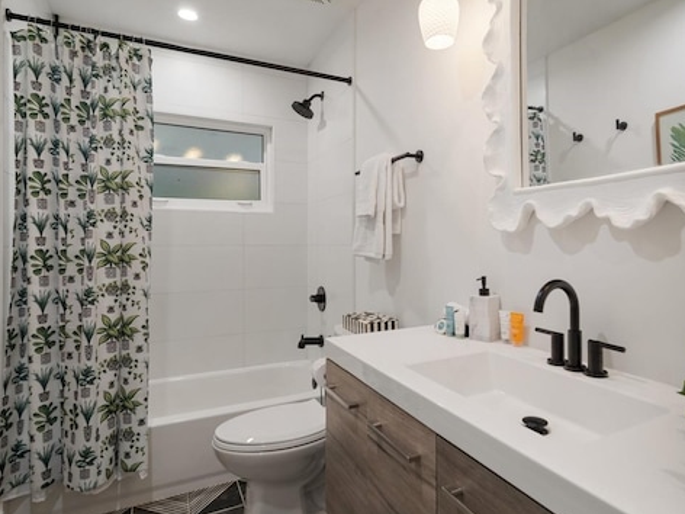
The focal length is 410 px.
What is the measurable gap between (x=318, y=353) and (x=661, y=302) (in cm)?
227

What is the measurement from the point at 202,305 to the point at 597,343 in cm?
242

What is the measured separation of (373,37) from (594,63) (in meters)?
1.35

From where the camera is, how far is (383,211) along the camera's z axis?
6.12ft

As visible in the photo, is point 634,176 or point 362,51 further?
point 362,51

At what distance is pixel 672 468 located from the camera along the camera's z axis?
55cm

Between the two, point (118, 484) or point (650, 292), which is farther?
point (118, 484)

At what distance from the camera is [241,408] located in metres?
2.21

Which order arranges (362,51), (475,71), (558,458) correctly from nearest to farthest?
(558,458) → (475,71) → (362,51)

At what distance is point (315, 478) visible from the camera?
1828 mm

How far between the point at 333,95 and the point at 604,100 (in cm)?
187

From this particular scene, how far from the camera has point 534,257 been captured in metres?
1.20

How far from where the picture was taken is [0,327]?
70.7 inches

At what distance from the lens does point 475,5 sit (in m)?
1.42

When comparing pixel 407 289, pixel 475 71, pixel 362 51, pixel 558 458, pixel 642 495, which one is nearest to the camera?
pixel 642 495

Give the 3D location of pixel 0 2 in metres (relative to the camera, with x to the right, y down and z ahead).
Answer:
(-1.39, -1.04, 1.81)

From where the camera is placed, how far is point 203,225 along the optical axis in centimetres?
281

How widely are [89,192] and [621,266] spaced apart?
2077 mm

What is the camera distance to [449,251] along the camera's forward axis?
5.15 feet

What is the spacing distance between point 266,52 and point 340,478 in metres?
2.69

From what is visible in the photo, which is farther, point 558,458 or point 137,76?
point 137,76

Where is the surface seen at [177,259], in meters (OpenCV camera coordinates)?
(-1.06, 0.02, 2.75)

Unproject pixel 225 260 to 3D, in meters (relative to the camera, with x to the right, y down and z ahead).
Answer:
(-0.78, 0.03, 2.87)
